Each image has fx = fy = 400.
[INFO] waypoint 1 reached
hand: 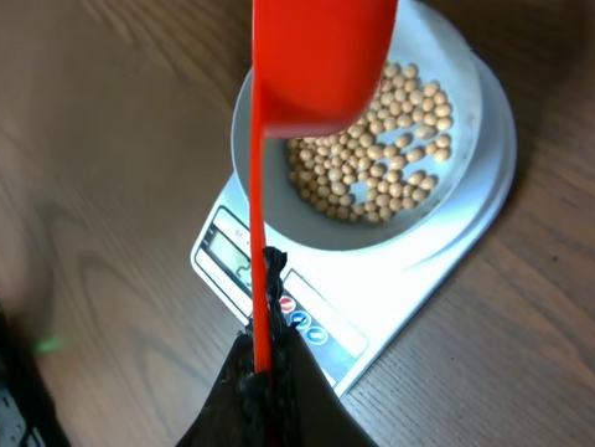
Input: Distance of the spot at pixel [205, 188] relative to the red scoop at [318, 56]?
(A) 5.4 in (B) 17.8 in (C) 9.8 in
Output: C
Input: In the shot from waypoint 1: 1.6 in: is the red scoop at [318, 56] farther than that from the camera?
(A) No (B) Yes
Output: B
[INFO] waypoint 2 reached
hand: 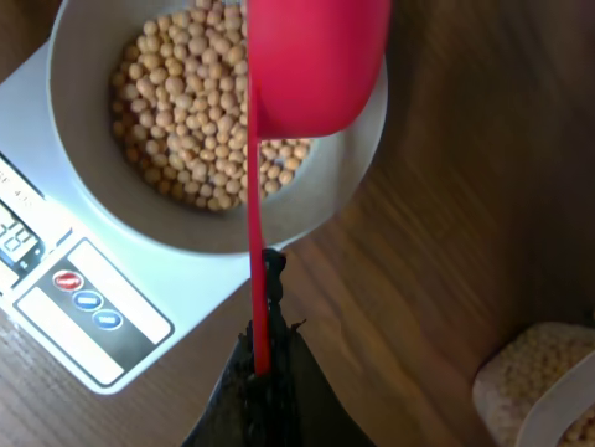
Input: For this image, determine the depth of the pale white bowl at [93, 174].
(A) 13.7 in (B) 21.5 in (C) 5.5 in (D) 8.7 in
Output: C
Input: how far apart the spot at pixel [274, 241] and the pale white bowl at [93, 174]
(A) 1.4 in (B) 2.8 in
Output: B
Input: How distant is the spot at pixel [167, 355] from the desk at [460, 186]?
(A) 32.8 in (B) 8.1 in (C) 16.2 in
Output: B
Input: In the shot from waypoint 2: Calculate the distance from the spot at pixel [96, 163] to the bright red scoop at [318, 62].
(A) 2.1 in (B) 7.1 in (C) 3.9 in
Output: C
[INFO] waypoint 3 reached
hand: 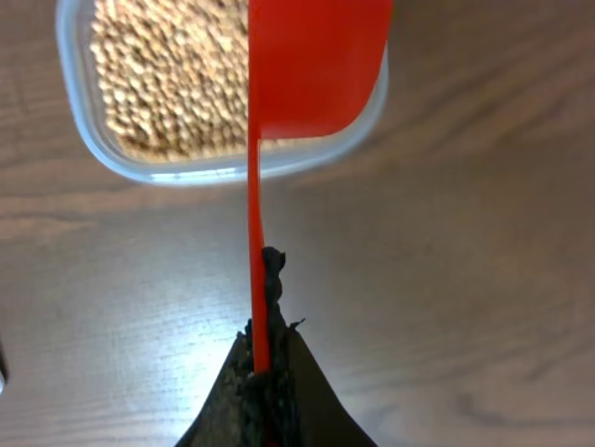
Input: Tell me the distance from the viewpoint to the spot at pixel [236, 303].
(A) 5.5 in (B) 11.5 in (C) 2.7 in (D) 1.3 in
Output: B
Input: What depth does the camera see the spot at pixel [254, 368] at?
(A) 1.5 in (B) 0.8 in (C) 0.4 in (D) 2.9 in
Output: D
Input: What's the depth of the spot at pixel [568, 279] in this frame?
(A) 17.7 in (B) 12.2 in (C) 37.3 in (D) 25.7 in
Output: B
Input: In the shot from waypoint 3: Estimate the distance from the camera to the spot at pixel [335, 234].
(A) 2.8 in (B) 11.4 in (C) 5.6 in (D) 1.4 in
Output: B
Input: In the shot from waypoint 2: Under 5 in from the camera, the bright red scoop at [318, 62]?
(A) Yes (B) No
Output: A
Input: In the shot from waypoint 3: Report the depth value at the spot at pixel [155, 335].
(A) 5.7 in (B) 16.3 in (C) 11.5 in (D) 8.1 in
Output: C
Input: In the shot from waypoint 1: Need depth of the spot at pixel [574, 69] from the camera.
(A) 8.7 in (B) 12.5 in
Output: A
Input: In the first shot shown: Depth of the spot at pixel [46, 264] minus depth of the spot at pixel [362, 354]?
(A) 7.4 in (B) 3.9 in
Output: A
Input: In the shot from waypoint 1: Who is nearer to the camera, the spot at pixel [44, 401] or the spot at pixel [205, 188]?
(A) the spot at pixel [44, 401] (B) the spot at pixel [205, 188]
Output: B
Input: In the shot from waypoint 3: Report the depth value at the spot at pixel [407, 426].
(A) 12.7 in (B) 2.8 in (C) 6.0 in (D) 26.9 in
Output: A
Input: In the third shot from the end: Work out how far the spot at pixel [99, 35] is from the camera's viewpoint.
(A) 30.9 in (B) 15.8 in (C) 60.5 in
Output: B
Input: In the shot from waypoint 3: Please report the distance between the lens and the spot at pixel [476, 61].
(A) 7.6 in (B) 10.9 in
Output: B
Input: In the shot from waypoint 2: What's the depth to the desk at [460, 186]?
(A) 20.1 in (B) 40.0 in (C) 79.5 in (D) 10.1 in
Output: D
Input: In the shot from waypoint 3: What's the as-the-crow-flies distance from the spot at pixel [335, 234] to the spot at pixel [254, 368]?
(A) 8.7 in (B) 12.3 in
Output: A
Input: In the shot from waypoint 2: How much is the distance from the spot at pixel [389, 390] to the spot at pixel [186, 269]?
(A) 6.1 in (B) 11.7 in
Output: A
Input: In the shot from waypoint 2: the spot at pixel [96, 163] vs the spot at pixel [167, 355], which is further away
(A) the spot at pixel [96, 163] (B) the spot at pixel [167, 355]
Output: B
